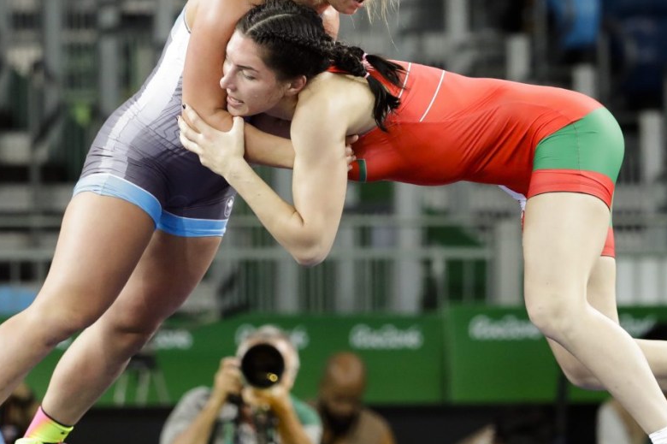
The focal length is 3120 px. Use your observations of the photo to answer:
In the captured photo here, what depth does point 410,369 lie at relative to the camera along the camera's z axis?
13.1m

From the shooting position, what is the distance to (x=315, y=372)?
12.9 metres

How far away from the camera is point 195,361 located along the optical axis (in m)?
12.8

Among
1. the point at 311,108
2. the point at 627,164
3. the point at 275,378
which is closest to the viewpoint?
the point at 311,108

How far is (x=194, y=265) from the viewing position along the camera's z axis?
781 centimetres

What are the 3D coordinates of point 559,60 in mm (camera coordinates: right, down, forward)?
(1401, -1001, 19289)

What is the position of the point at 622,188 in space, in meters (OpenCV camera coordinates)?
(1.50, -0.17, 16.16)

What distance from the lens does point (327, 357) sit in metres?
12.9

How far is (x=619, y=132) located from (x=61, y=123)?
8.41 m

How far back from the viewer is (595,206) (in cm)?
743

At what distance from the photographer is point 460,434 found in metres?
13.0

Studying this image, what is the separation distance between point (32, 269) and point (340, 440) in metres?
2.34

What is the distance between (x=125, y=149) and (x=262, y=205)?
46 centimetres

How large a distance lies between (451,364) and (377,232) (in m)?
1.39

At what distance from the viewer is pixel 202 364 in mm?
12764

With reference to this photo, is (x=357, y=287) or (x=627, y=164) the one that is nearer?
(x=357, y=287)

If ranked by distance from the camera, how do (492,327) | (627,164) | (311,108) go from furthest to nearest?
(627,164)
(492,327)
(311,108)

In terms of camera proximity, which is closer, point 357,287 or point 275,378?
point 275,378

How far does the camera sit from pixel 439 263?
1377cm

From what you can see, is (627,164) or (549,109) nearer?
(549,109)

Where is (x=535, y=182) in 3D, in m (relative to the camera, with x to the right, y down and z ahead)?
(0.49, -0.09, 7.49)

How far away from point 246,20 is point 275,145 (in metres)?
0.39

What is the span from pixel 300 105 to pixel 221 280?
6581 millimetres
